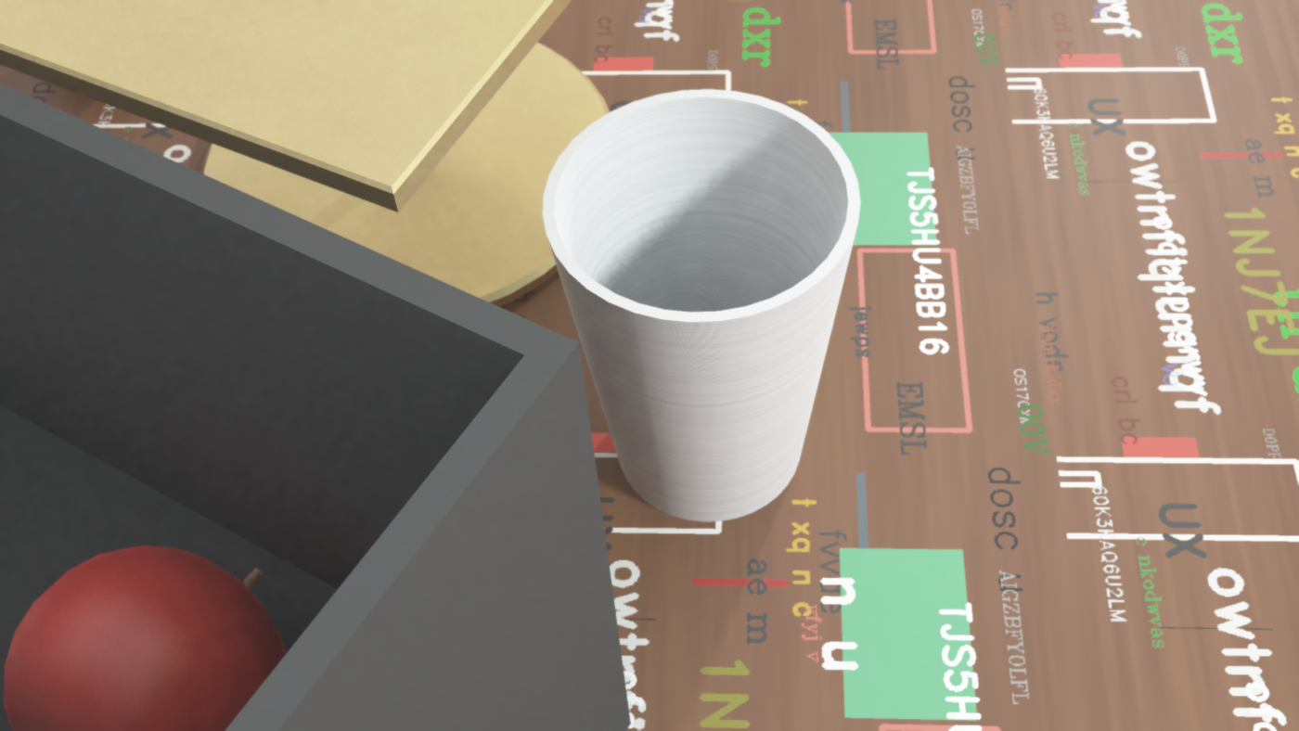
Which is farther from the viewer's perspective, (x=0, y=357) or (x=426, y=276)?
(x=0, y=357)

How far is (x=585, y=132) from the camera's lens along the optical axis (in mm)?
427

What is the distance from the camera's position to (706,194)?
45.7cm

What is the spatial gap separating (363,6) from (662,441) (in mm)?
141

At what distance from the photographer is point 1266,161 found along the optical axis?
559 millimetres

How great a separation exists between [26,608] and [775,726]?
0.222 meters

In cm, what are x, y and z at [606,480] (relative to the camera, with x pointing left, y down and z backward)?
(1.3, 3.5, -49.1)

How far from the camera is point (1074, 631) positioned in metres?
0.453

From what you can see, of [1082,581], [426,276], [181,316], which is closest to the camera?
[426,276]

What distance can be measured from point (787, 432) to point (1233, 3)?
0.946ft

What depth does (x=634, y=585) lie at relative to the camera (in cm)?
46.9

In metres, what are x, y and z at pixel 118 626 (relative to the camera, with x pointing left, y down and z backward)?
(0.128, 0.063, -0.385)

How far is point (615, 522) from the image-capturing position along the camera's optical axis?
482 mm

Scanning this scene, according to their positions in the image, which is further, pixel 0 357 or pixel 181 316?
pixel 0 357

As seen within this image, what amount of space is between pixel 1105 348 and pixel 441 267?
0.219 meters

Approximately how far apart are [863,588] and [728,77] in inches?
8.69

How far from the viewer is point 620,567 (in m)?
0.473

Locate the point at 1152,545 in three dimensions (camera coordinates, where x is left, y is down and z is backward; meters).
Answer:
(-0.147, 0.053, -0.468)

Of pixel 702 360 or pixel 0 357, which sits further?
pixel 0 357

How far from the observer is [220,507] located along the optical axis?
473 mm

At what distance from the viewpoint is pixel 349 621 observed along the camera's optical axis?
0.273 metres

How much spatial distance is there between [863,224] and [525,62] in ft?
0.471

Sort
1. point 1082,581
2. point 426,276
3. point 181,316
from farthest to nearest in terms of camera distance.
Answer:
point 1082,581 > point 181,316 > point 426,276
